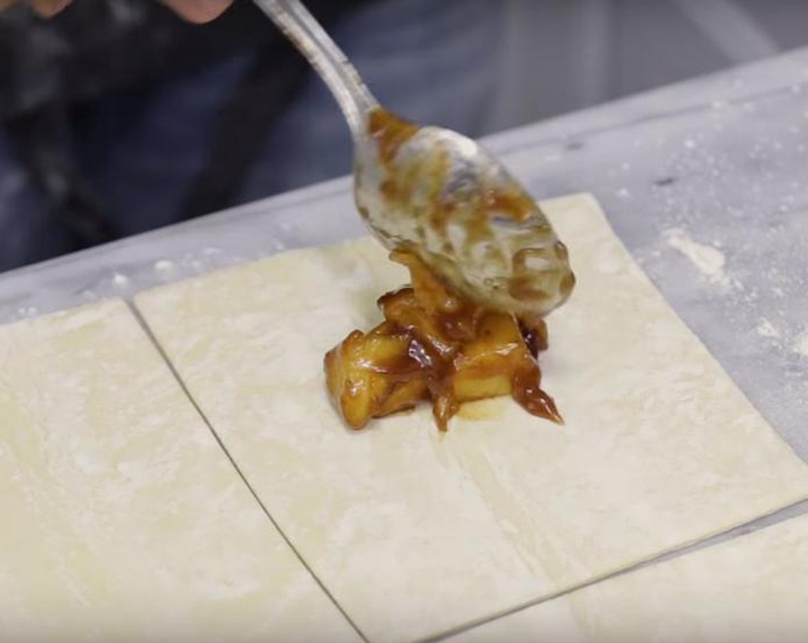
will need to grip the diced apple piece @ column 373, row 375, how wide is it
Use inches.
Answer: 0.8 inches
